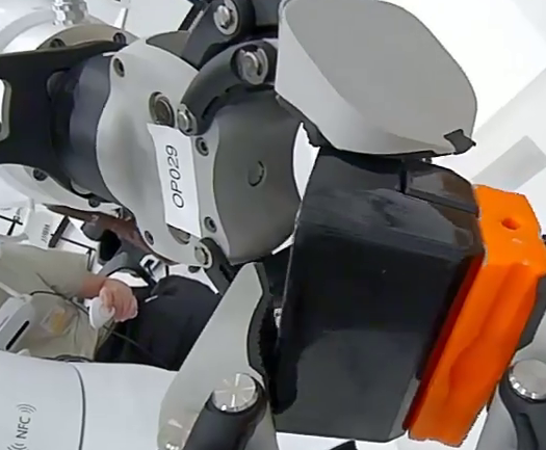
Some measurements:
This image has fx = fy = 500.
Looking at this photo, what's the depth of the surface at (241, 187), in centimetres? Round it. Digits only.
17
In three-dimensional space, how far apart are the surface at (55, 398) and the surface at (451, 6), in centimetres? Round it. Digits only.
51
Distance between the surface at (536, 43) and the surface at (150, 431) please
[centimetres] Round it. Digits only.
45
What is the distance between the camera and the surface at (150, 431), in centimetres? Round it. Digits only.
41
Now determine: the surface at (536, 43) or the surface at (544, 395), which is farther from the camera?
surface at (536, 43)
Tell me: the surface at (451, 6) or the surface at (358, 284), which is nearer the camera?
surface at (358, 284)
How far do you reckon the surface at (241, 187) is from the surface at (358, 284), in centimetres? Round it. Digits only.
8
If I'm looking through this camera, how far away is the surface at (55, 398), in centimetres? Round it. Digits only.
40
